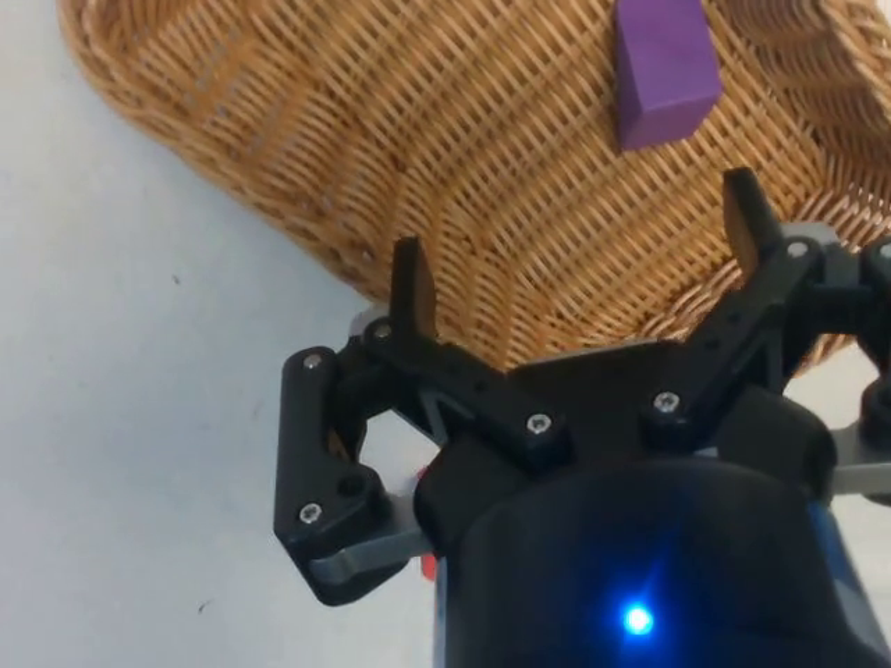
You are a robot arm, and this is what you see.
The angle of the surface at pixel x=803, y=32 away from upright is 20 degrees.
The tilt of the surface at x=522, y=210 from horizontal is 4 degrees.
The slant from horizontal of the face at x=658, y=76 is 40 degrees.
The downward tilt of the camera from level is 52 degrees.
